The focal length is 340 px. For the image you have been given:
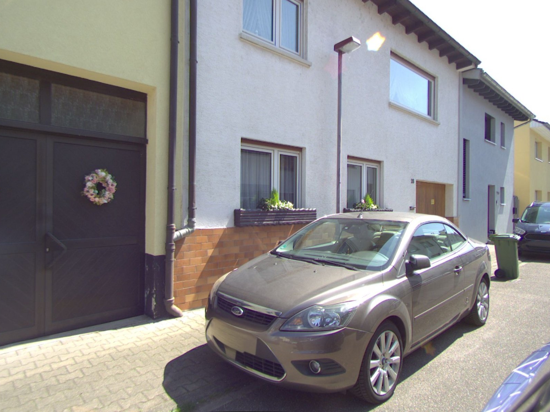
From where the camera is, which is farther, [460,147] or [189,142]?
[460,147]

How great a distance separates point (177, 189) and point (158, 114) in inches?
38.9

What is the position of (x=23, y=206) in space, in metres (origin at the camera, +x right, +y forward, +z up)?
(-2.75, 3.53, -0.01)

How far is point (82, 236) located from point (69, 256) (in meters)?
0.27

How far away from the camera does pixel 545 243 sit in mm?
10610

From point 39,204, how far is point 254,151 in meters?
3.47

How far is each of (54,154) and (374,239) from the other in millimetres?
4515

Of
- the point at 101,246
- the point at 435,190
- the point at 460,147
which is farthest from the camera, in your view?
the point at 460,147

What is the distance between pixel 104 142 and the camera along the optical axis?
164 inches

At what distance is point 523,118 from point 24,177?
23067mm

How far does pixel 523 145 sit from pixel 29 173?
74.8 ft

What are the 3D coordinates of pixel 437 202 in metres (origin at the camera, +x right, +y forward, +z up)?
(5.23, 11.47, 0.11)

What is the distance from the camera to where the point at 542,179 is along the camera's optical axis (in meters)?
21.0

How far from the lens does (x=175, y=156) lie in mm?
4471

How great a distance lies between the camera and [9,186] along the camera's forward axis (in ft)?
11.4

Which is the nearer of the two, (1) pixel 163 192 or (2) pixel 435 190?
(1) pixel 163 192

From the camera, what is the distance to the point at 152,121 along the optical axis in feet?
14.7

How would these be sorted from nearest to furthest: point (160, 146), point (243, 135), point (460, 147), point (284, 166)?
point (160, 146)
point (243, 135)
point (284, 166)
point (460, 147)

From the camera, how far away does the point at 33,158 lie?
3655mm

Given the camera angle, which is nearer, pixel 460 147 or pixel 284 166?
pixel 284 166

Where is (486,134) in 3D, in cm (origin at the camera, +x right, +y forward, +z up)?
(834, 1415, 273)

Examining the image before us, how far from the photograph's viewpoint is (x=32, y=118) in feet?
11.8

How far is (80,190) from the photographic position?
157 inches
